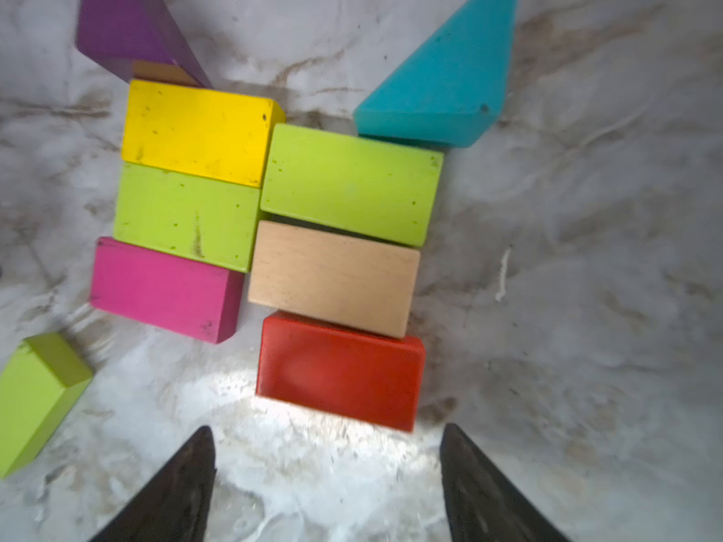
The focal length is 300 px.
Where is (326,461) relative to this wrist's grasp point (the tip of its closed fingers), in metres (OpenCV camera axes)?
(-0.005, 0.025, 0.032)

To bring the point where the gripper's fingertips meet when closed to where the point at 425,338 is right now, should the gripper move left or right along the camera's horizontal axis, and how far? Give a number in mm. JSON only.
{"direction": "right", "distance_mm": 34}

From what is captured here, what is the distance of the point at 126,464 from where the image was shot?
0.13 m

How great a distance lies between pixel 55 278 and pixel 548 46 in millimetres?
226

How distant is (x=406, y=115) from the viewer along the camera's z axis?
0.300 ft

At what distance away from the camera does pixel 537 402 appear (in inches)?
4.74

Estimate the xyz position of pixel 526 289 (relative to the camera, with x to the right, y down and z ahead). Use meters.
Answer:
(0.059, 0.006, 0.118)

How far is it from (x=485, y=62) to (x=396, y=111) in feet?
0.09

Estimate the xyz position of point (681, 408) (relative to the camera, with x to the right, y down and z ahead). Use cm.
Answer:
(10.8, 4.4, 11.7)

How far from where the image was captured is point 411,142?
11.4cm

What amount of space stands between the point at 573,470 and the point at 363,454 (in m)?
0.08

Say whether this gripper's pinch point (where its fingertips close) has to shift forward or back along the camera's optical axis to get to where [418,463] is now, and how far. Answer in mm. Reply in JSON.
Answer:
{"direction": "forward", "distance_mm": 30}

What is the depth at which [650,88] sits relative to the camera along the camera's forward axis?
112 mm

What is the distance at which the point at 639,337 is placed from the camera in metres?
0.12

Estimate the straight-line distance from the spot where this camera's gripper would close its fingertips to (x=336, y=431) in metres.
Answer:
0.03

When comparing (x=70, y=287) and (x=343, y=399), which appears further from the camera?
(x=70, y=287)

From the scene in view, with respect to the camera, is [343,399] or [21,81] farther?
[21,81]

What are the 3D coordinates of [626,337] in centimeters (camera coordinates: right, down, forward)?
(9.1, 2.2, 11.7)

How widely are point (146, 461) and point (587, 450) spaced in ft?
0.60

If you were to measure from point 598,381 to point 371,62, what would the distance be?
5.39 inches

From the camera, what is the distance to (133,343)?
13.0cm

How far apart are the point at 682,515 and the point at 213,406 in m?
0.18

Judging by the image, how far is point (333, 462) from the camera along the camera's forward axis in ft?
0.42

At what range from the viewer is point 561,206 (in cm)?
11.6
